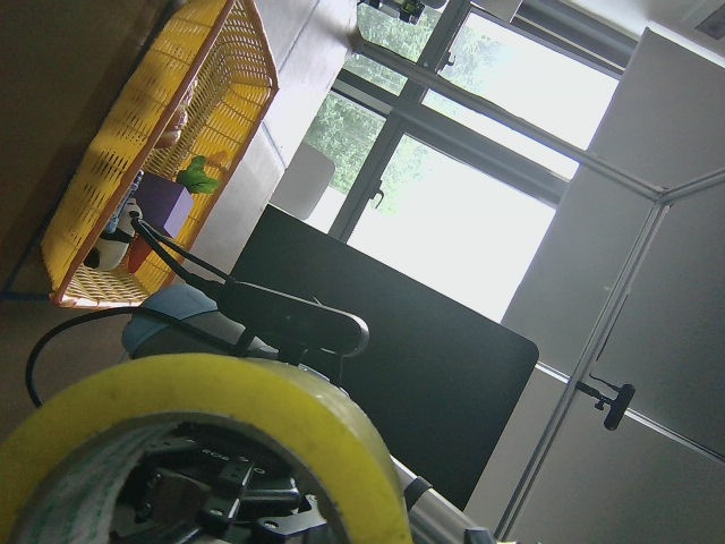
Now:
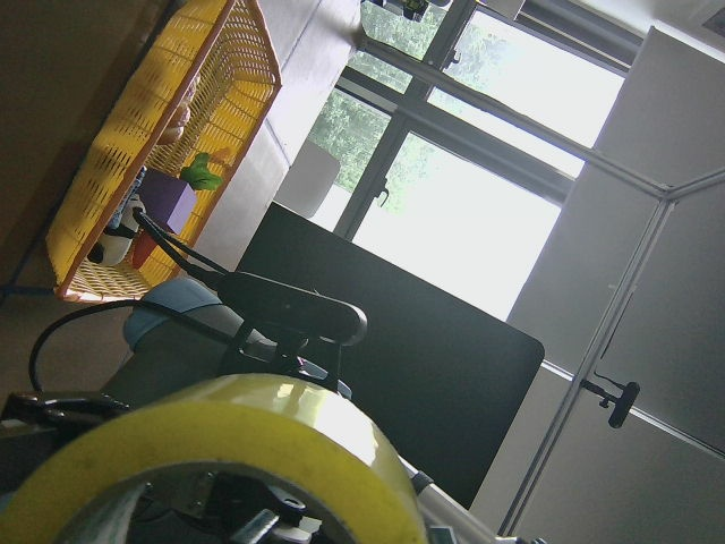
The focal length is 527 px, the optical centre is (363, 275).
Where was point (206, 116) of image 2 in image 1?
[203, 119]
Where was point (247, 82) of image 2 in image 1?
[244, 85]
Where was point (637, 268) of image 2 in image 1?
[632, 270]
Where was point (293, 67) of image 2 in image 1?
[290, 70]
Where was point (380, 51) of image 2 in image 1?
[375, 53]
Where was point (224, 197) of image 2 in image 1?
[221, 200]
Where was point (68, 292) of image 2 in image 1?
[64, 298]
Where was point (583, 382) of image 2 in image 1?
[579, 384]
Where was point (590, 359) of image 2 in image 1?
[586, 361]
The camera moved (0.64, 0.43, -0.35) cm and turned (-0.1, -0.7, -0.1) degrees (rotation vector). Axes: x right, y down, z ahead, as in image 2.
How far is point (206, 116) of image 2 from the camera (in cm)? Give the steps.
In image 1: (203, 119)
Lens distortion: small
Corrected for the turn = (203, 119) rotated by (0.1, 0.7, 0.1) degrees = (210, 118)
Disparity in x = 210 − 206 = 4 px, too small to triangulate
Depth by eye ≈ 79.1 cm
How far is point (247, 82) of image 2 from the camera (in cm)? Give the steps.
In image 1: (244, 85)
Lens distortion: small
Corrected for the turn = (244, 85) rotated by (0.1, 0.7, 0.1) degrees = (251, 84)
Disparity in x = 251 − 247 = 4 px, too small to triangulate
Depth by eye ≈ 82.3 cm
